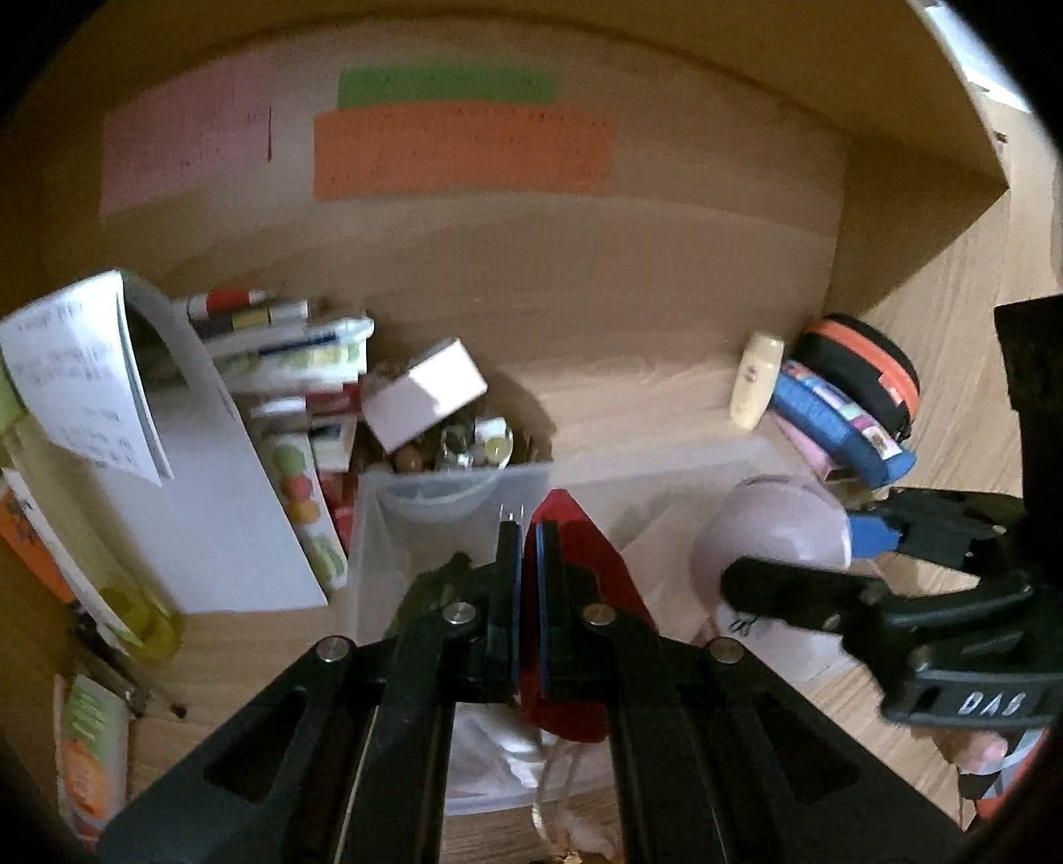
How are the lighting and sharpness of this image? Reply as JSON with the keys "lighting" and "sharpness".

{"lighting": "dim and uneven, with shadows inside the compartment", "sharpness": "somewhat soft and grainy"}

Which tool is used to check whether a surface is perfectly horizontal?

A spirit level

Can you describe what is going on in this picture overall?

A black gripper reaches into a wooden shelf compartment and has a red item at its jaws, above a translucent plastic bin. Packets, papers, a small pale box, zipped pouches and a cream-coloured bottle sit around the bin. Coloured paper notes are stuck to the back panel.

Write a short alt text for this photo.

A black gripper working over a translucent bin in a cluttered wooden compartment.

Tell me the distance between the cream tube located at (755, 379) and the white notebook located at (200, 506). In centimetres, please. No need to be exact.

45

How broad is the white box located at (426, 393) (centimetres)? No need to be exact.

4

